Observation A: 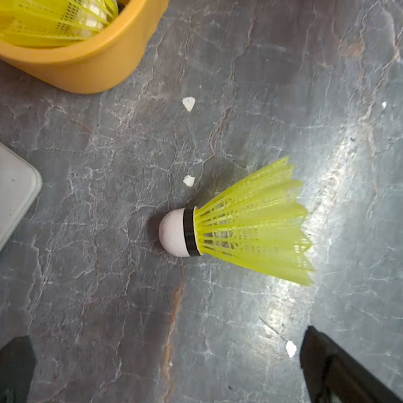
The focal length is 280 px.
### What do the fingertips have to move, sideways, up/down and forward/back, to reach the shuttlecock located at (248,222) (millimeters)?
Relative to the gripper's fingertips, the shuttlecock located at (248,222) is positioned 40 millimetres right, 10 millimetres up and 57 millimetres forward.

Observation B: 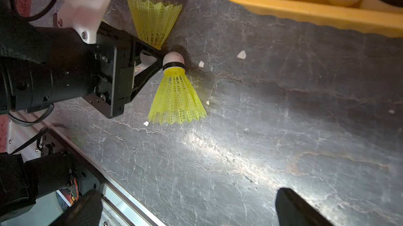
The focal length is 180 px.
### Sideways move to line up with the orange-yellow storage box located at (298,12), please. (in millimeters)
The sideways correction needed to align the end effector with the orange-yellow storage box located at (298,12) is 68 millimetres right.

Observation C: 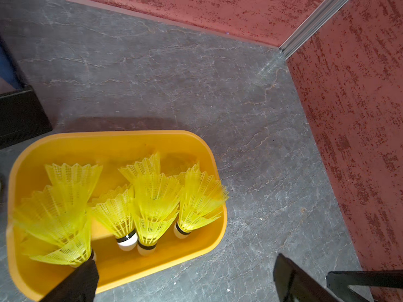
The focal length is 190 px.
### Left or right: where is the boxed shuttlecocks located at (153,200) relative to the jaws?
Horizontally, the boxed shuttlecocks located at (153,200) is offset from the gripper to the left.

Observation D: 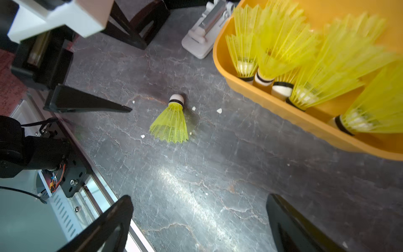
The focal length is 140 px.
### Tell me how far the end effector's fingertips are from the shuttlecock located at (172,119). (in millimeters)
The straight-line distance between the gripper tips and the shuttlecock located at (172,119) is 147 millimetres.

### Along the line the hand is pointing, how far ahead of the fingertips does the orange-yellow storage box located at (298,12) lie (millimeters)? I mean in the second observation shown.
Only counting the approach direction, the orange-yellow storage box located at (298,12) is forward of the fingertip plane by 64 millimetres.

